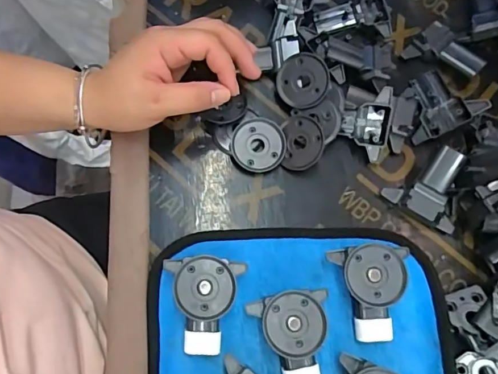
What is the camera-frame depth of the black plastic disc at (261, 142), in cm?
36.5
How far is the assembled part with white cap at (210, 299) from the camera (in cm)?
31.9
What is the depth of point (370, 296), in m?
0.307
